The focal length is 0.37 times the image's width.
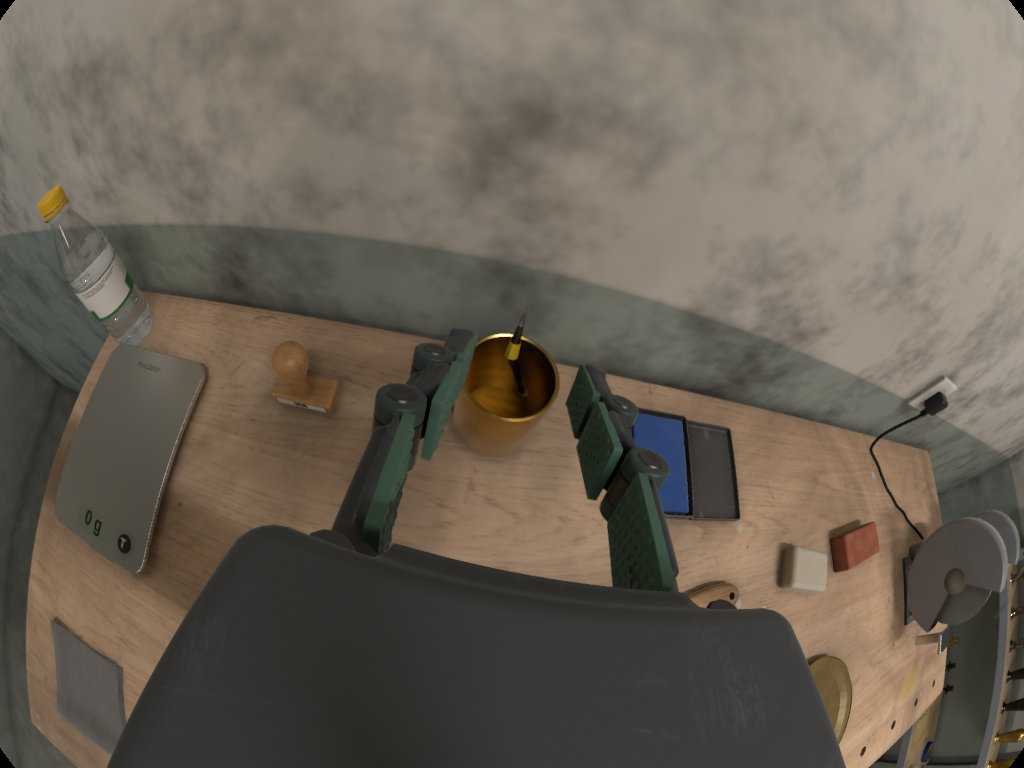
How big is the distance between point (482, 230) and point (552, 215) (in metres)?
0.05

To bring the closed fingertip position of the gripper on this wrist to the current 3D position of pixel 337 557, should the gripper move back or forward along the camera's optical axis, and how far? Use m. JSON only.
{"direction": "back", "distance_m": 0.130}

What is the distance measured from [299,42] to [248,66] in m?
0.04

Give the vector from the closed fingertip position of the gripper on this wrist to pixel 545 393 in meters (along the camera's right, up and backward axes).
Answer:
(0.022, -0.006, -0.135)

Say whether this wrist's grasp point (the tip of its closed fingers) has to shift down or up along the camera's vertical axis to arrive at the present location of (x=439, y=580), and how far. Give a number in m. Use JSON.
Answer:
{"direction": "down", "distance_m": 0.023}

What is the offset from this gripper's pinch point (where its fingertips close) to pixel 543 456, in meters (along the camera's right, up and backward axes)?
(0.024, -0.065, -0.170)

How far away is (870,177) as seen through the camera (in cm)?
15.0

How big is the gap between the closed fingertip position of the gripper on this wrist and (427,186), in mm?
160

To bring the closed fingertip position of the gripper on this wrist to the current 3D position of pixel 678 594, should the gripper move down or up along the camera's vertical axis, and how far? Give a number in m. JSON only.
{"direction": "down", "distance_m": 0.035}

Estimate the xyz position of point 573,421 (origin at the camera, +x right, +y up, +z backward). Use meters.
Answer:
(0.028, -0.017, -0.172)

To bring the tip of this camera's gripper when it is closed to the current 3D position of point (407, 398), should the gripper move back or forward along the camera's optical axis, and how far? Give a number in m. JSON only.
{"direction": "back", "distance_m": 0.062}

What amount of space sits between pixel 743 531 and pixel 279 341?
535 mm

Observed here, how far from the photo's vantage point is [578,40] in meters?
0.14

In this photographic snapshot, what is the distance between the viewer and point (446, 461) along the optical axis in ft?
1.05

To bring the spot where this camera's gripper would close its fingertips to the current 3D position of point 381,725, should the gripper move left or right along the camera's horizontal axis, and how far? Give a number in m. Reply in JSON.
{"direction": "left", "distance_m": 0.017}

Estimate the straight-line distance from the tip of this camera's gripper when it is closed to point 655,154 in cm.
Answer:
16.5

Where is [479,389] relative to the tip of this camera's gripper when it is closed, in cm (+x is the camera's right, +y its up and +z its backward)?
(-3.6, -0.4, -18.7)

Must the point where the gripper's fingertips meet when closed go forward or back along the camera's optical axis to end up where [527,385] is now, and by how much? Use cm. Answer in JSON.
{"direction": "forward", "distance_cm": 16.5}

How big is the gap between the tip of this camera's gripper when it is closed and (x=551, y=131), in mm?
152

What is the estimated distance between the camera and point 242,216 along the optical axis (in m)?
0.25
